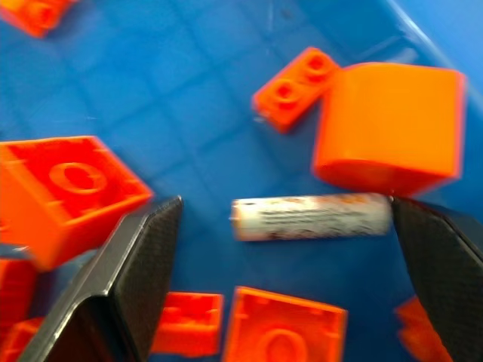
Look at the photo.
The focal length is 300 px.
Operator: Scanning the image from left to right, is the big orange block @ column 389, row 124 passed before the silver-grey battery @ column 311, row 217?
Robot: No
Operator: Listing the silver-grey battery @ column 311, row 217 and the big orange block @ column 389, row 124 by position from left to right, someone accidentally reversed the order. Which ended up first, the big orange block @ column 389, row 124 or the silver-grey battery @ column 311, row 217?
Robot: The big orange block
